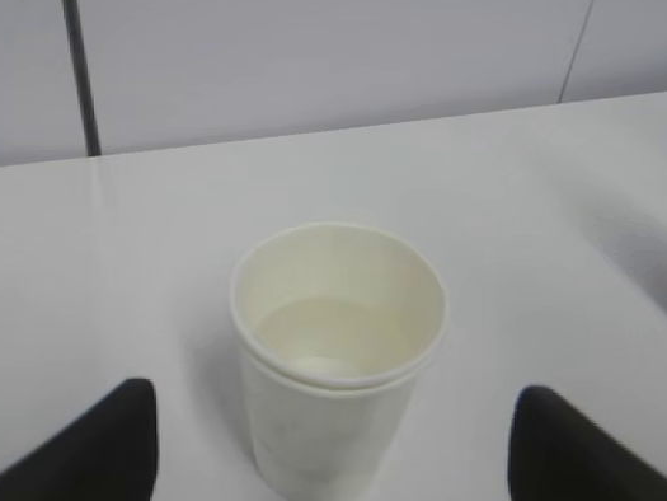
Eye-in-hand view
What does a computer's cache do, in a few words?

Keeps frequently used data quickly accessible

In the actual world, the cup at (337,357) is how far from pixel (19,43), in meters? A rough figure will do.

0.25 m.

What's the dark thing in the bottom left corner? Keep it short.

A gripper finger

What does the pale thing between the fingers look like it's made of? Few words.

Smooth plastic, by the look

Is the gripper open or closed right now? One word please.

Open

